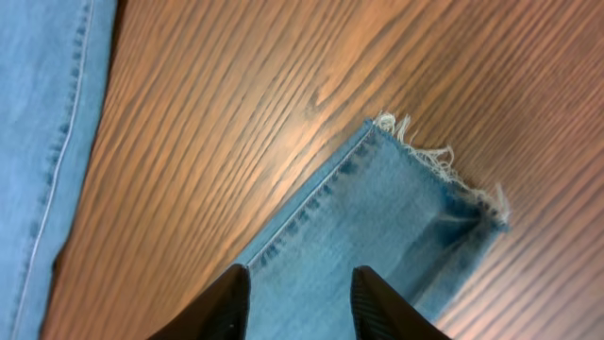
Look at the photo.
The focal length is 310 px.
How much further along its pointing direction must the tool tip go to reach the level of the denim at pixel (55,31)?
Roughly 0.186m ahead of the tips.

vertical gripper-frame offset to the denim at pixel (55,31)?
Offset is 0.070m up.

